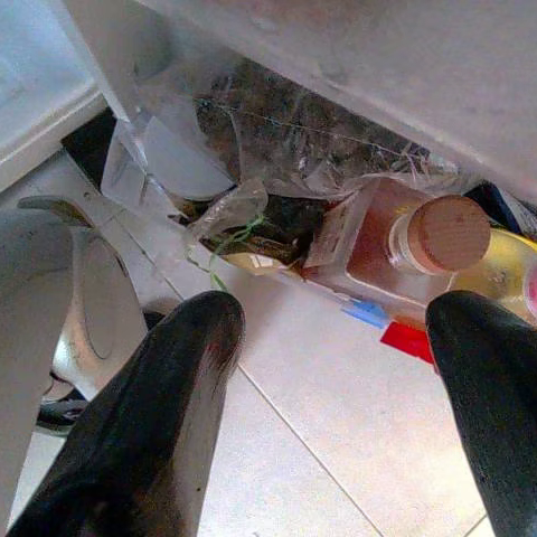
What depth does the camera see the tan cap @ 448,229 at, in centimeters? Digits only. 18.6
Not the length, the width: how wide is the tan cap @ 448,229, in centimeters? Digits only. 3.4
